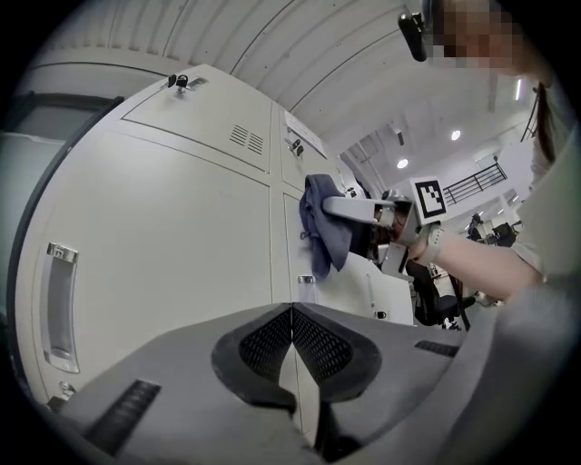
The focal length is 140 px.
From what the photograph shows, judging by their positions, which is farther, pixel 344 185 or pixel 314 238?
pixel 344 185

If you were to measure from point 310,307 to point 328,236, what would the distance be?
0.398ft

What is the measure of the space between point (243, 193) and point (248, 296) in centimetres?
13.7

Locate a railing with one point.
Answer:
[472,182]

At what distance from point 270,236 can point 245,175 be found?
0.105 meters

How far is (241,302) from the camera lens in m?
0.135

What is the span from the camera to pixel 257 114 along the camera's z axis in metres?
0.297

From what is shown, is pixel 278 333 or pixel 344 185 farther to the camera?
pixel 344 185

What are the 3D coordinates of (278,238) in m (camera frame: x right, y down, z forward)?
(-0.019, 0.009, 0.204)

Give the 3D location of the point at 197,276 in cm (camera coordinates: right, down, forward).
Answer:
(-9.1, 4.3, 11.6)

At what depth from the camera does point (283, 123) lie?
0.380 metres

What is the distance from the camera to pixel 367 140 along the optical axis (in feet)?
11.195

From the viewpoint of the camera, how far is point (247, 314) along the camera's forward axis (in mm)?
79

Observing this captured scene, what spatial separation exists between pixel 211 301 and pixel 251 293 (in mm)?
45

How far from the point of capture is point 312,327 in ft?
0.248

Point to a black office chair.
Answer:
(436, 304)

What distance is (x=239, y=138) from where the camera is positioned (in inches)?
8.65

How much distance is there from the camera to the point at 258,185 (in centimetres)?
21.3
